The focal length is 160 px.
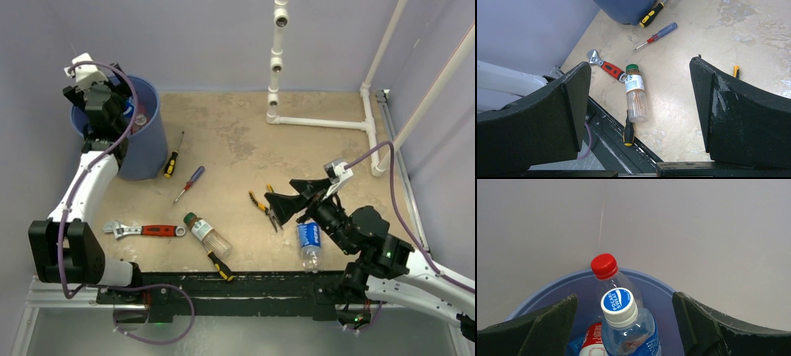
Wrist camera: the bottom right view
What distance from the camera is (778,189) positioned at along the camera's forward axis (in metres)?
0.316

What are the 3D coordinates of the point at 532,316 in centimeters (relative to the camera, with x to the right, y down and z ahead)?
(-5.8, 2.7, 8.8)

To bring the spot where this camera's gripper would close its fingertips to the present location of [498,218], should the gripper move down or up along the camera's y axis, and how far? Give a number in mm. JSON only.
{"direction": "up", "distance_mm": 102}

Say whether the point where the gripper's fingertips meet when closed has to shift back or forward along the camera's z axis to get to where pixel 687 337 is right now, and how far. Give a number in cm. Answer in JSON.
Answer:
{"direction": "back", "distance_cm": 3.4}

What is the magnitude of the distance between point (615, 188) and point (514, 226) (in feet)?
0.922

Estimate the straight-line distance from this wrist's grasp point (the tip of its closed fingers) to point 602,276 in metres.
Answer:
0.058

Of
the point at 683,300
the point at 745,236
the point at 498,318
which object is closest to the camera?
the point at 683,300

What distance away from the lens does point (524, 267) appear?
0.333 meters

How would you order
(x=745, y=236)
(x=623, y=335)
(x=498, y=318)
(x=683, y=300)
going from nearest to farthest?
(x=683, y=300) < (x=623, y=335) < (x=498, y=318) < (x=745, y=236)

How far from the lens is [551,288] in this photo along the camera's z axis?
20.0cm

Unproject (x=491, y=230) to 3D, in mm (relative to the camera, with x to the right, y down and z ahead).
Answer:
(-224, -59, 245)

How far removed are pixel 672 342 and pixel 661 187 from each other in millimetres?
355

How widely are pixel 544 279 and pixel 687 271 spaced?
0.410 meters

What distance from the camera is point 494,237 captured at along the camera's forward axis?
25.3 centimetres

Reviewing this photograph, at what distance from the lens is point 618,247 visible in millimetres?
570

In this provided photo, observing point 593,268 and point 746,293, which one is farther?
point 746,293

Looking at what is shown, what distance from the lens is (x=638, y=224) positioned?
0.484m

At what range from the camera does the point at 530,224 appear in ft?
0.985

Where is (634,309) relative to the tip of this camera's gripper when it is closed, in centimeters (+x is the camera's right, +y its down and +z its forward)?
(0.6, 1.4, 0.1)

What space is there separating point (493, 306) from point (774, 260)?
2.057 ft

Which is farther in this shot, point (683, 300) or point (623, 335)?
point (623, 335)

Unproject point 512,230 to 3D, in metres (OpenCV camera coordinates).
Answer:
(-0.215, -0.067, 0.275)

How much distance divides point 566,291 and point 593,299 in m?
0.055

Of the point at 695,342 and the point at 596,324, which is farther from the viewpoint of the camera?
the point at 596,324

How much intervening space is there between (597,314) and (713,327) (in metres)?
0.234

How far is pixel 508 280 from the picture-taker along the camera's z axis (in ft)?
1.019

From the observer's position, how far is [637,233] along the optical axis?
503 mm
